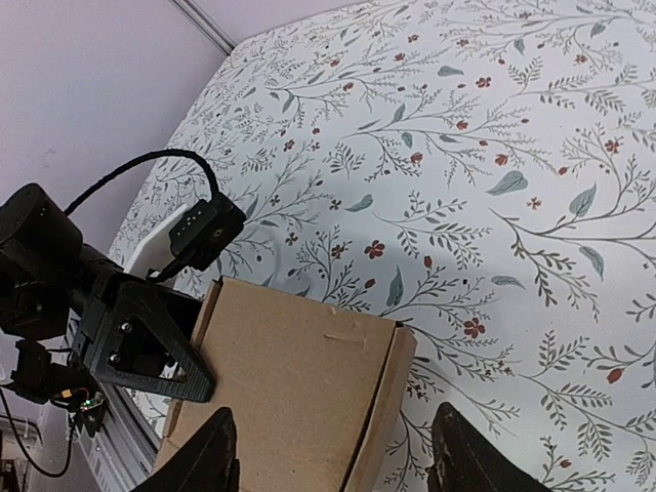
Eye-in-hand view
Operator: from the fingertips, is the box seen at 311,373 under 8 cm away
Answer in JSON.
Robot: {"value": true}
